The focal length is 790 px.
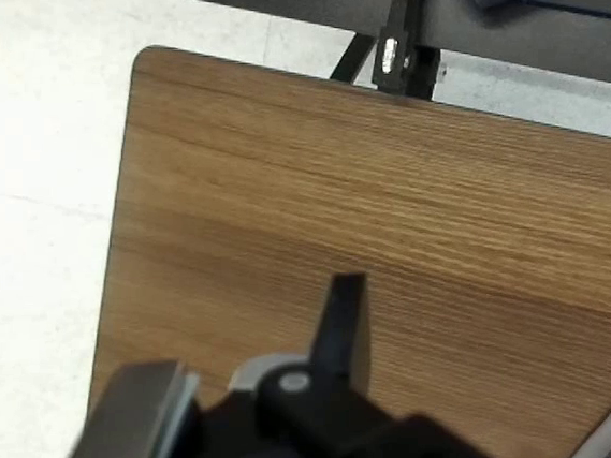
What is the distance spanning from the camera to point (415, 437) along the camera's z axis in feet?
0.307

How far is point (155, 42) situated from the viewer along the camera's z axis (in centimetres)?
133.1

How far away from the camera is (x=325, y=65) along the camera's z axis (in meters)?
1.239

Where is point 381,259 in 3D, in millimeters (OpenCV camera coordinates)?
(51, 20, 525)

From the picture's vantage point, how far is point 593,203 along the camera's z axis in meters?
0.474

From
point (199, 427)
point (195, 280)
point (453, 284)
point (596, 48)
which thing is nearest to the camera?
point (199, 427)

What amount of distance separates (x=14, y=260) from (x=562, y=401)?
1181mm

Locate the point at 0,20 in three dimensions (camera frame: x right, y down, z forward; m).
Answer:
(-0.491, -0.345, 1.415)

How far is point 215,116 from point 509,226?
8.23 inches

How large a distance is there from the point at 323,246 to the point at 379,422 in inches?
17.17

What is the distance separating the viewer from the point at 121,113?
1371 mm

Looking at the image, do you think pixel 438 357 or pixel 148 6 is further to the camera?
pixel 148 6

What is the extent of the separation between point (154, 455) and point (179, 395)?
0.013 meters

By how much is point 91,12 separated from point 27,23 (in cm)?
11.7

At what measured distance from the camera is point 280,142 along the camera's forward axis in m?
0.534

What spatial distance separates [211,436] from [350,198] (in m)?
0.415

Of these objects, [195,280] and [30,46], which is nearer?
[195,280]

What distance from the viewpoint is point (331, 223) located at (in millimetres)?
532

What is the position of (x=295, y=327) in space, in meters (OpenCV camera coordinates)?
(-0.005, 0.068, 0.551)

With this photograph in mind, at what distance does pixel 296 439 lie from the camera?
0.108 m

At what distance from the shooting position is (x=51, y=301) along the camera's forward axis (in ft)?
4.829

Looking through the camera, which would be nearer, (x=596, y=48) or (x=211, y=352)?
(x=596, y=48)

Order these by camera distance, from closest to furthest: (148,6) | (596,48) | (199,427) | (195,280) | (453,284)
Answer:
(199,427), (596,48), (453,284), (195,280), (148,6)
